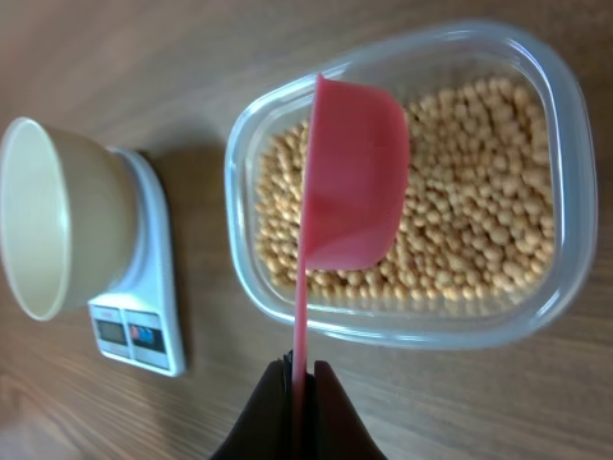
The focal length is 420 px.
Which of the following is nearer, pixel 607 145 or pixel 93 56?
pixel 607 145

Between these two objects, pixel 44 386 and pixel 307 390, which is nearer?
pixel 307 390

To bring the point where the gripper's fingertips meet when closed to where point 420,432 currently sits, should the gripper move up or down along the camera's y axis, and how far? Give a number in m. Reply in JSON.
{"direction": "down", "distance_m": 0.082}

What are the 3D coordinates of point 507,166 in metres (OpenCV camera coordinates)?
(0.081, -0.026, 0.168)

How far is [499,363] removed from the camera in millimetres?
209

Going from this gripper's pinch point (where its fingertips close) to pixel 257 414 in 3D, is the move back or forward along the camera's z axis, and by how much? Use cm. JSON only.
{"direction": "back", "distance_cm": 2.7}

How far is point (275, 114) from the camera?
20.7 cm

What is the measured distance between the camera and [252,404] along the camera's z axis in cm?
7.2

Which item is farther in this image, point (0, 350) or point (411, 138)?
point (0, 350)

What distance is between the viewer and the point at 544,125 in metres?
0.153

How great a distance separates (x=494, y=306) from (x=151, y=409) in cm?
39.6

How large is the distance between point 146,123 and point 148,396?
283mm

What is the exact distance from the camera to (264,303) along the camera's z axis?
0.211 meters

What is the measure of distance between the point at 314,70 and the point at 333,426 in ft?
0.811

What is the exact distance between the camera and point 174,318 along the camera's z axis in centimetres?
37.3

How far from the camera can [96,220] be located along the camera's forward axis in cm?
30.8

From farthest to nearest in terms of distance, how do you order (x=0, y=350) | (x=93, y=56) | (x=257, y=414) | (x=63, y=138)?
(x=0, y=350)
(x=93, y=56)
(x=63, y=138)
(x=257, y=414)

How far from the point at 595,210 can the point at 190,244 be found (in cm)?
31.1

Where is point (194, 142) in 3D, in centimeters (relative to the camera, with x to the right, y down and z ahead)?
(-9.7, -7.6, 35.6)

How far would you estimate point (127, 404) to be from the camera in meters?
0.467

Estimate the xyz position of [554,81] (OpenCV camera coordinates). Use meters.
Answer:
(0.075, -0.045, 0.125)

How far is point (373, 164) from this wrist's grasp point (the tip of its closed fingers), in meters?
0.069

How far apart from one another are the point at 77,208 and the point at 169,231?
0.102m

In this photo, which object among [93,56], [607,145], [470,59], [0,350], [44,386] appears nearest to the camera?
[470,59]

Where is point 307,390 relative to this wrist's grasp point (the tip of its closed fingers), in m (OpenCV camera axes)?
(0.002, -0.004, -0.015)

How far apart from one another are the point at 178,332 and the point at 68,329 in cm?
28.7

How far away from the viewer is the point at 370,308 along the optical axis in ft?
0.611
